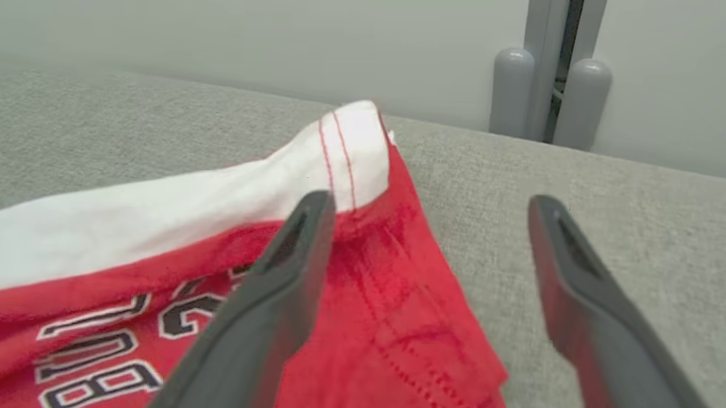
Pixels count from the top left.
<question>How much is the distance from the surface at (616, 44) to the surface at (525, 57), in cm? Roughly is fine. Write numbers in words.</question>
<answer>Eight centimetres.</answer>
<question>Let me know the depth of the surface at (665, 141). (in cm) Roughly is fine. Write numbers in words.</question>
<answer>Forty-five centimetres.</answer>
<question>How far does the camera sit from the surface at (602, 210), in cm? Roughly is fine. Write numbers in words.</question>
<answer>Nineteen centimetres.</answer>
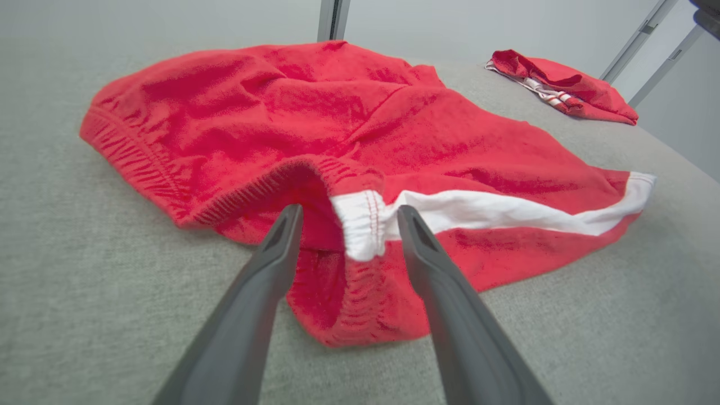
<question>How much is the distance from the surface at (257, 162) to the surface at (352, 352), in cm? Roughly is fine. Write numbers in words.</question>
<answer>Eleven centimetres.</answer>
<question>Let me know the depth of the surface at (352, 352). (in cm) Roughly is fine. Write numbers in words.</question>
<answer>Twelve centimetres.</answer>
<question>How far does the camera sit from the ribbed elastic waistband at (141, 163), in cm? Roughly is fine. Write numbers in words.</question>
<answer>Thirteen centimetres.</answer>
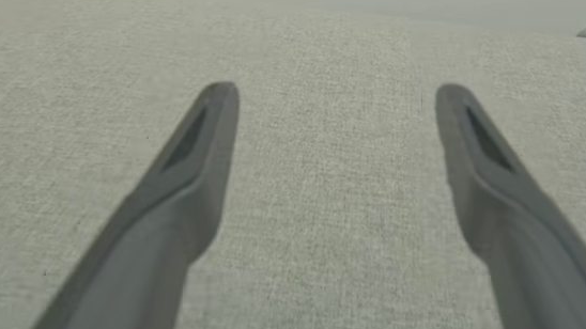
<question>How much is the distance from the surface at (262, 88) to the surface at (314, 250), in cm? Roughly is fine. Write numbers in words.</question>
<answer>Twelve centimetres.</answer>
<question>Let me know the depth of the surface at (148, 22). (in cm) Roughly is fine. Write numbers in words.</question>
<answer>Thirty-seven centimetres.</answer>
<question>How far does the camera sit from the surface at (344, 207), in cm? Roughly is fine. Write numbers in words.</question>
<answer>Twenty-three centimetres.</answer>
